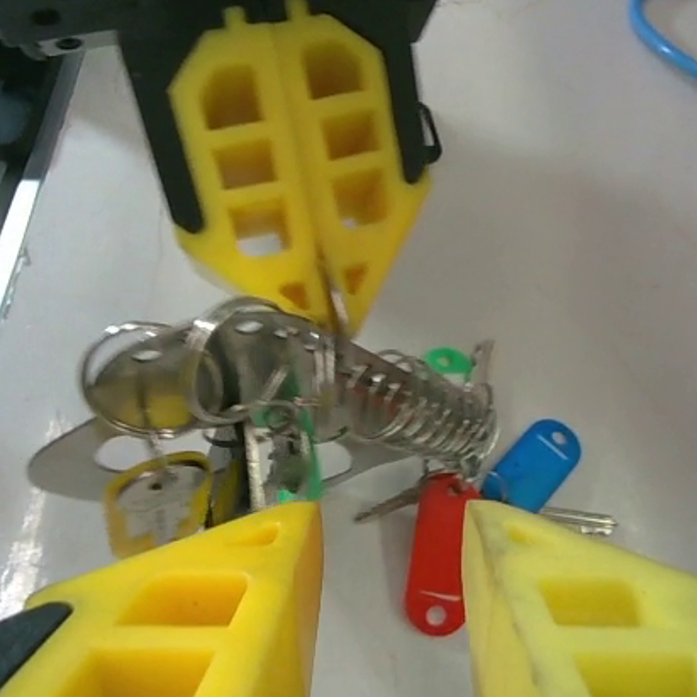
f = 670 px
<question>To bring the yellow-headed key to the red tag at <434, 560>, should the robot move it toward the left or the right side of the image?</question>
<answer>right</answer>
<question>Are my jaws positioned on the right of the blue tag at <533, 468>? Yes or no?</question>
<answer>No.</answer>
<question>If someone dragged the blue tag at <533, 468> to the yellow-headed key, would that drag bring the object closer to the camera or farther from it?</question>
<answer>closer</answer>
